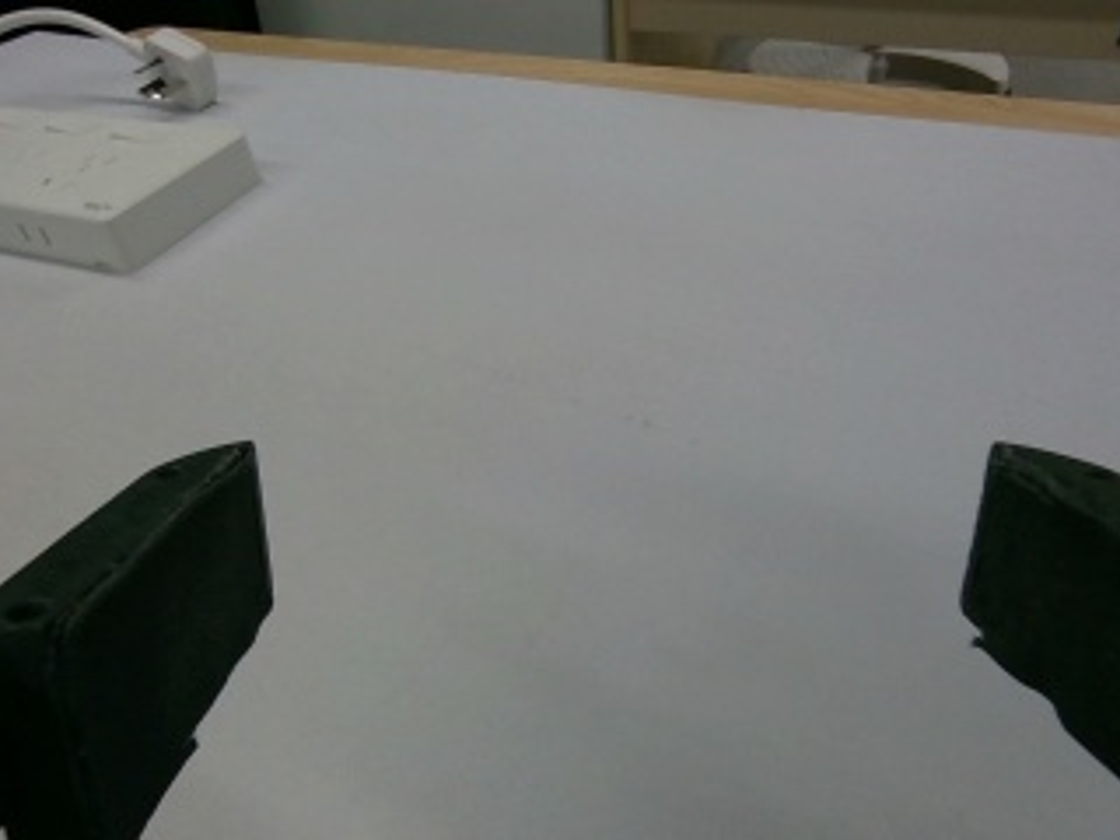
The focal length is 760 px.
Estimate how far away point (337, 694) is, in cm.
16.2
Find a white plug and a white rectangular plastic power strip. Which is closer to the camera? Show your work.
White plug: pixel (183, 64), depth ≈ 41.6 cm
White rectangular plastic power strip: pixel (68, 187), depth ≈ 31.4 cm
Comparison: 31.4 < 41.6
Answer: white rectangular plastic power strip
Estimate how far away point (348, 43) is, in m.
0.58
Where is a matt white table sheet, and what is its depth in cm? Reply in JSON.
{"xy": [621, 341], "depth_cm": 24.5}
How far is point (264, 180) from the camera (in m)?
0.36
